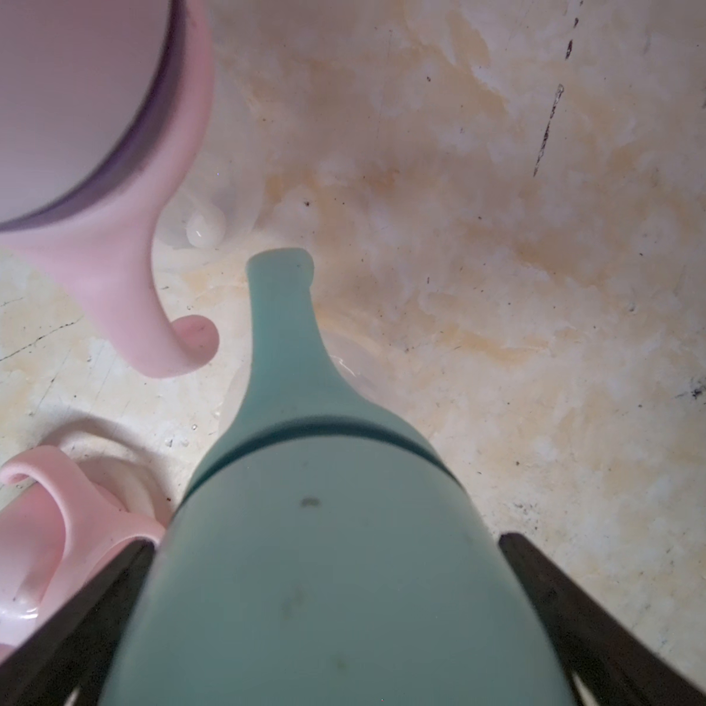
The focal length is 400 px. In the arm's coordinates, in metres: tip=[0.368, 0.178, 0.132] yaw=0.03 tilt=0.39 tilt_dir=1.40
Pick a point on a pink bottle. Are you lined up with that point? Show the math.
Pink bottle: at (9, 121)
Going straight down, the gripper lands at: (306, 428)
Offset right in the picture ~ -0.044 m
Offset up in the picture ~ 0.080 m
Picture right, in the arm's axes = (cos(yaw), sin(yaw)) = (cos(0.03), sin(0.03)) = (1.000, 0.030)
Picture up, in the arm's axes = (-sin(yaw), cos(yaw)) = (-0.030, 1.000)
Move = offset right * picture right + offset up * picture up = -0.044 * (1.000, 0.030) + 0.080 * (-0.030, 1.000) = (-0.046, 0.079) m
Goal = tip + move = (0.368, 0.178) + (-0.046, 0.079) = (0.322, 0.257) m
Distance to move = sqrt((-0.046)**2 + 0.079**2) = 0.091 m
Lined up (within 0.02 m)? 0.091 >= 0.02, so no
